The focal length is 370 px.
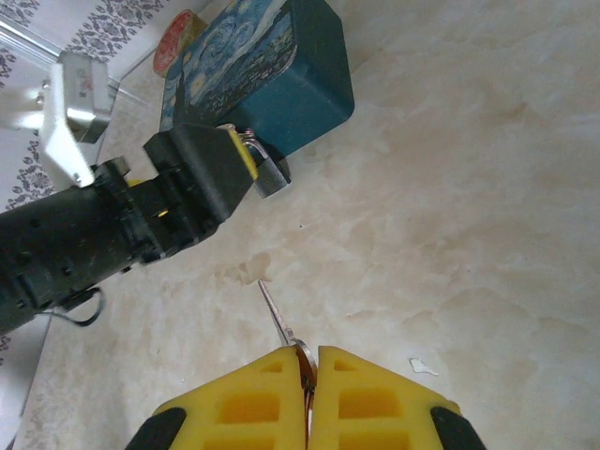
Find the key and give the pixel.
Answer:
(279,323)

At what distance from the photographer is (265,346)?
0.284m

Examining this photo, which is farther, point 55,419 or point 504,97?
point 55,419

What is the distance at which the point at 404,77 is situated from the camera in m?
0.270

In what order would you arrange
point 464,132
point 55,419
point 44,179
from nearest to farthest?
point 464,132 < point 55,419 < point 44,179

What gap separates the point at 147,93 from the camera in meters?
0.641

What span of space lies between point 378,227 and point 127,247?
0.156 meters

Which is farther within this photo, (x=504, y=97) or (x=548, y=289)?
(x=504, y=97)

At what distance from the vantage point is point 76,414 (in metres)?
0.465

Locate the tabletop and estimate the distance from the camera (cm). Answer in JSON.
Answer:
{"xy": [469, 235], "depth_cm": 20.6}

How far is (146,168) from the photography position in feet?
1.789

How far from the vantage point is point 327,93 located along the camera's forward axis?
0.271m

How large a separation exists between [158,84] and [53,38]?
0.918ft

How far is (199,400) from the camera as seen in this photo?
0.217 ft

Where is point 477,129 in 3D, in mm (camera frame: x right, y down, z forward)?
(107, -60, 221)

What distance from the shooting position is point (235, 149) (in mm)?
241

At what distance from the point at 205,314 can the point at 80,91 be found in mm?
212

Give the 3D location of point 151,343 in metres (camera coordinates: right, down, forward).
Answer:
(-0.160, 0.123, 0.395)

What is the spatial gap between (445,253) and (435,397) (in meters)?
0.158
